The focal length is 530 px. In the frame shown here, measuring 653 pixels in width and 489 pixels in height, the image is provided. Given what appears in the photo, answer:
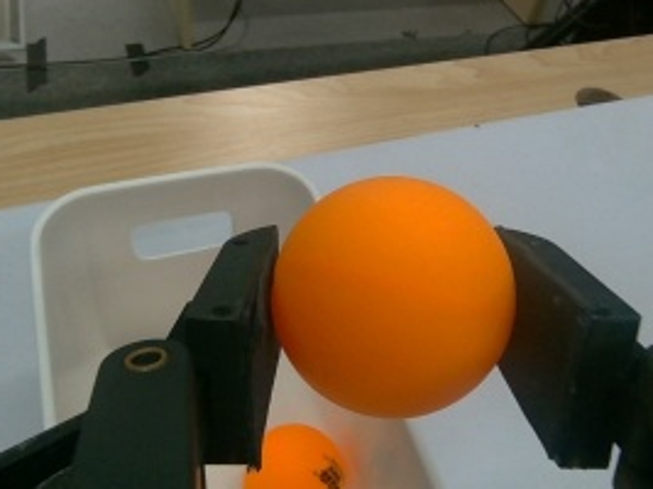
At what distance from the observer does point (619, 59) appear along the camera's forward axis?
51.0 cm

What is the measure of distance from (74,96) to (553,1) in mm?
1551

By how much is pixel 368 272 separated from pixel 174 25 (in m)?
1.787

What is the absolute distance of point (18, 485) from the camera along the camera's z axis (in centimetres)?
6.4

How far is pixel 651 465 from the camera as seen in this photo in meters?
0.067

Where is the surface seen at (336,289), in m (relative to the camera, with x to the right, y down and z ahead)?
(0.002, 0.007, 0.084)

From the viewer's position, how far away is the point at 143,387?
0.065 m

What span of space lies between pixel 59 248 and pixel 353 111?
28.0 centimetres

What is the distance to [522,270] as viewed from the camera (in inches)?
3.58

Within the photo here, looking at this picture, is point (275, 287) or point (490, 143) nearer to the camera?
point (275, 287)

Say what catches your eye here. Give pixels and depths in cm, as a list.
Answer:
- orange ball [394,309]: 8.2 cm

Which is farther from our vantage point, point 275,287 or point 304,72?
point 304,72

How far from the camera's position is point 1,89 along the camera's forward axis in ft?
4.738

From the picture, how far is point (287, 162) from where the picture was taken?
0.351m

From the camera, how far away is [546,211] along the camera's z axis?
13.63 inches

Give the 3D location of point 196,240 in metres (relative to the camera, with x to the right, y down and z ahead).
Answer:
(-0.074, -0.002, 0.303)

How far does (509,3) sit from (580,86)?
165.2cm

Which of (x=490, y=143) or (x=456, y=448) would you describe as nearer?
(x=456, y=448)
